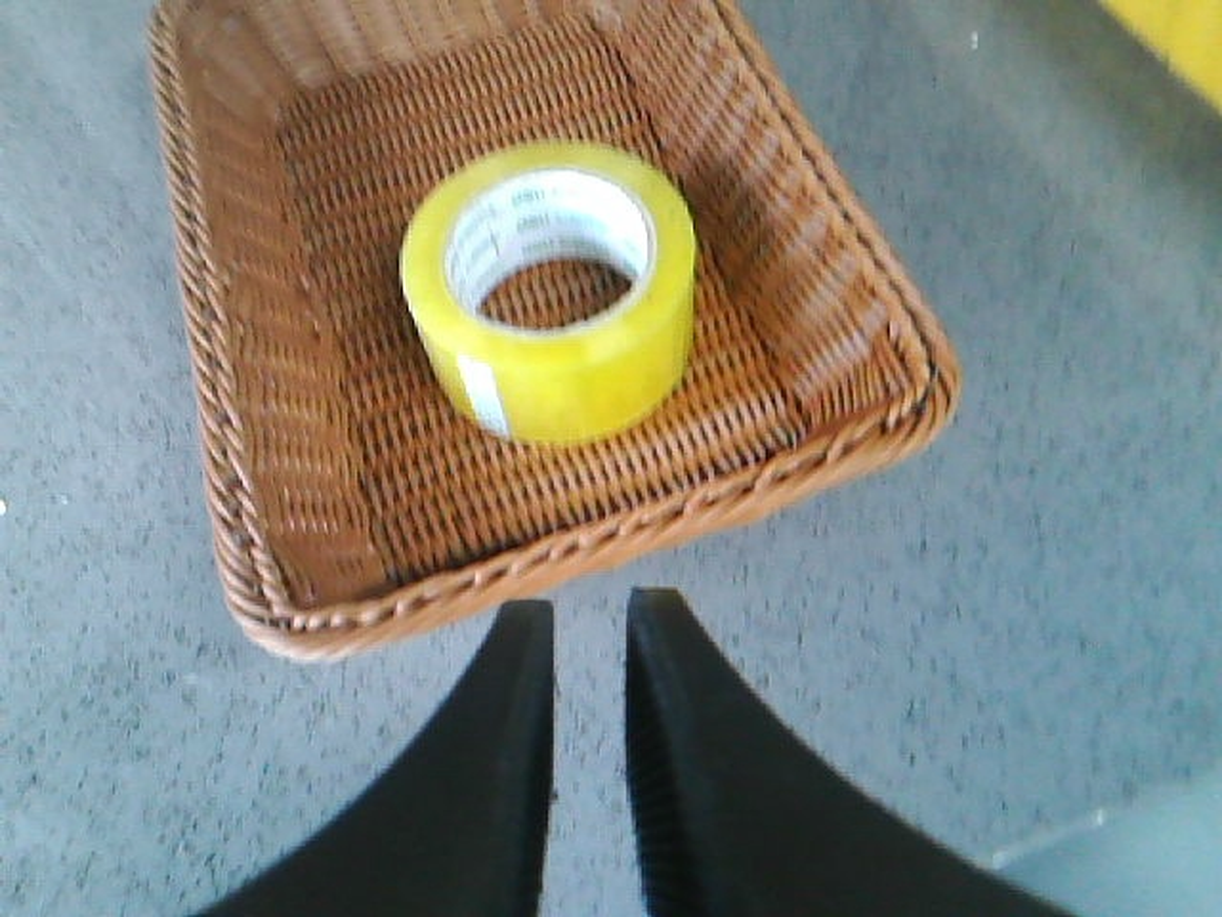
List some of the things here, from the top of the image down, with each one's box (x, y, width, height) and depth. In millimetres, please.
1. brown wicker basket: [151, 0, 808, 659], 347 mm
2. yellow tape roll: [401, 143, 294, 300], 375 mm
3. light blue object: [1002, 768, 220, 149], 293 mm

